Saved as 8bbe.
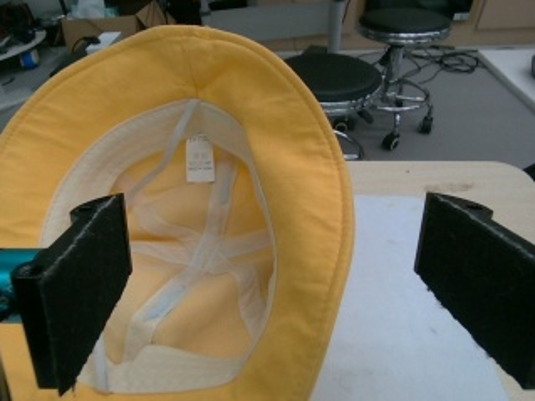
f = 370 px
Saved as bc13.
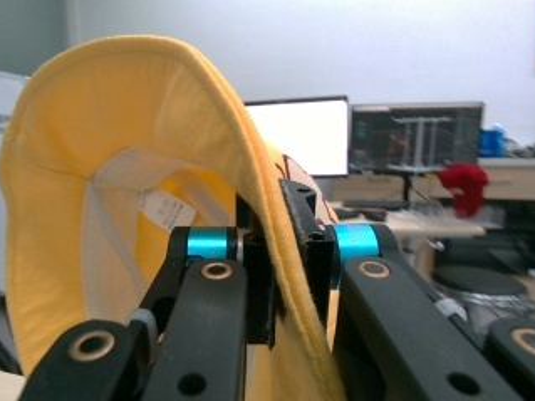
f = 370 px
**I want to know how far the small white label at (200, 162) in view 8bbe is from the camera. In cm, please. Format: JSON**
{"estimate_cm": 25.0}

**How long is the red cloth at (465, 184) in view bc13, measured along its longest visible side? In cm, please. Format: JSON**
{"estimate_cm": 18.6}

